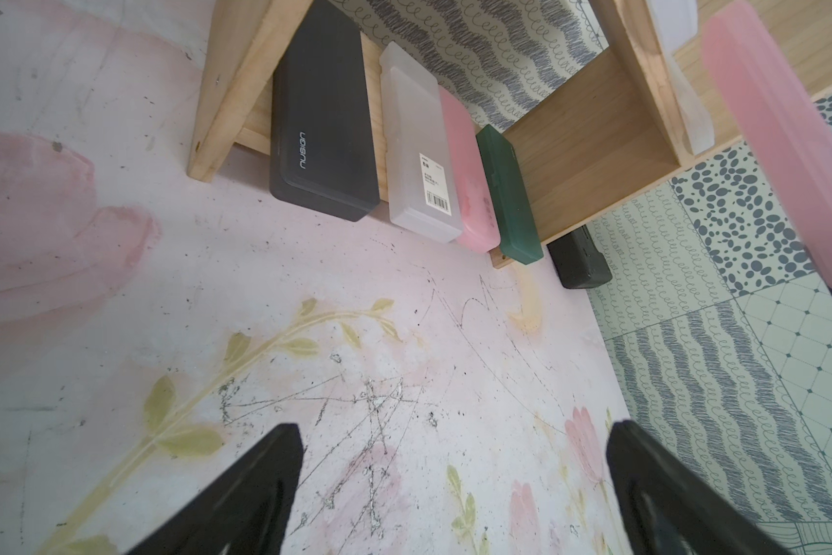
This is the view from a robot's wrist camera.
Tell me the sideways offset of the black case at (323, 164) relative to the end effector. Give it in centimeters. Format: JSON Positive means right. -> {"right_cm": -8.6}
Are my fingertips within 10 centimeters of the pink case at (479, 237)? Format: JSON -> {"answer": false}
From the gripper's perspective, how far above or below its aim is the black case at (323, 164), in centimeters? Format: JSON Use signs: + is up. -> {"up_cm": 4.1}
